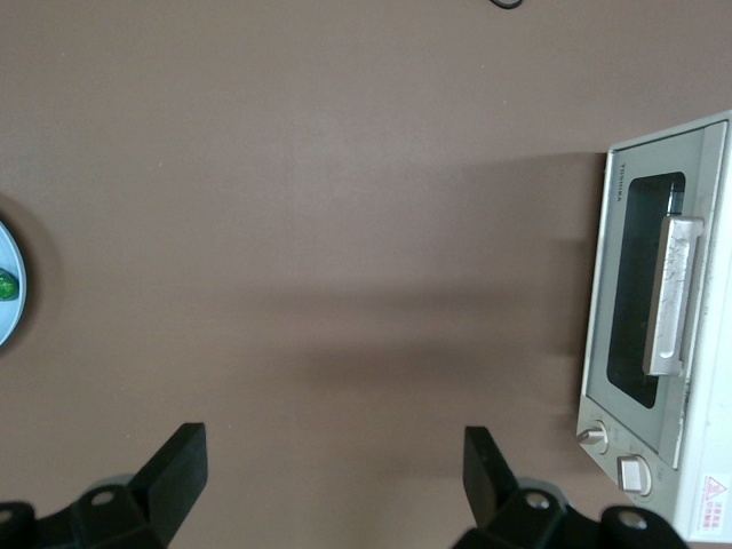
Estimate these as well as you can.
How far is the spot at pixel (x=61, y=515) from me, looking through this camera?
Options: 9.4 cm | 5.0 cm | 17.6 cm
9.4 cm
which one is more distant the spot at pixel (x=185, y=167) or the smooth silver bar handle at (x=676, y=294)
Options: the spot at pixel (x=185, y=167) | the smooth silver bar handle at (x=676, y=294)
the spot at pixel (x=185, y=167)
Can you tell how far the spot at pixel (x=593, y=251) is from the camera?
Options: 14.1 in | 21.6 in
21.6 in
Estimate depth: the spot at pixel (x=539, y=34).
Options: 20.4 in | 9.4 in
20.4 in
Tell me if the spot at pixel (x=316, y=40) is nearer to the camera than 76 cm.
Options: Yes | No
Yes
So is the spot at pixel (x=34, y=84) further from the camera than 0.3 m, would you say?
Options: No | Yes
Yes
